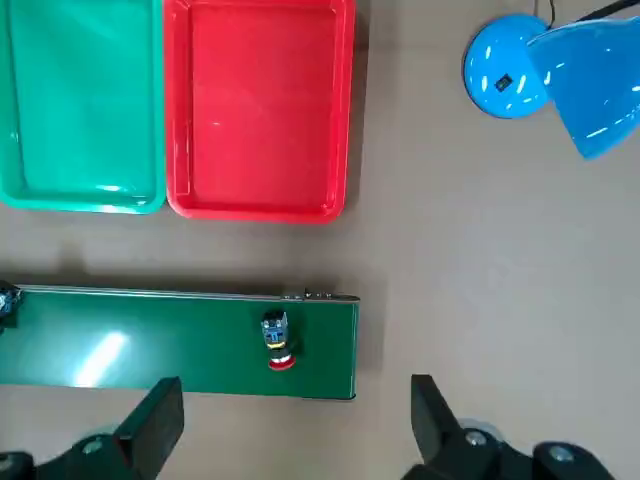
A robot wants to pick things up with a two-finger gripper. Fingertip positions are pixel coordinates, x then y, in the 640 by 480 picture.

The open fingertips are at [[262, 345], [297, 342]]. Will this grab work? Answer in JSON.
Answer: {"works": true}

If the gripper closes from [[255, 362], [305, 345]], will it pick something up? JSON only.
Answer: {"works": true}

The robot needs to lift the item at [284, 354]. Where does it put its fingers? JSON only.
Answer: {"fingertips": [[261, 339], [296, 336]]}

